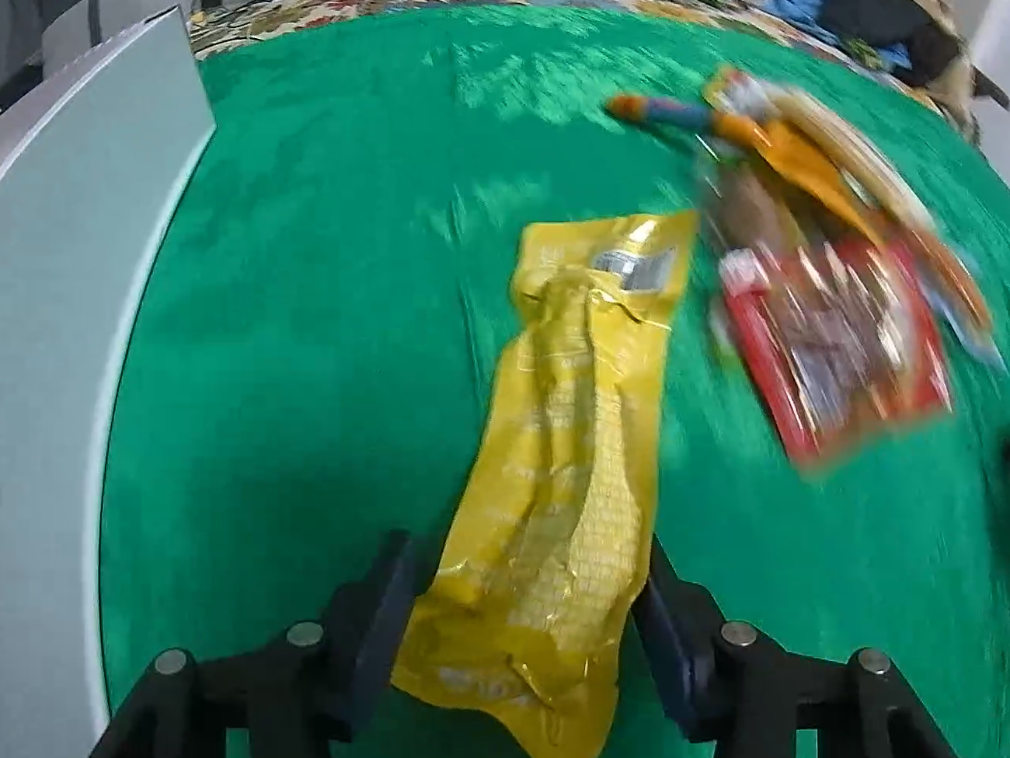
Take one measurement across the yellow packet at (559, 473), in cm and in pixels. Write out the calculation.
Real size: about 4.2 cm
Endpoints: (480, 450), (655, 502)
Apparent size = sqrt((655 - 480)^2 + (502 - 450)^2) = 183 px
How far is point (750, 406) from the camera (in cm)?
13.7
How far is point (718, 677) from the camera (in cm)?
6.7
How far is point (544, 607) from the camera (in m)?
0.086
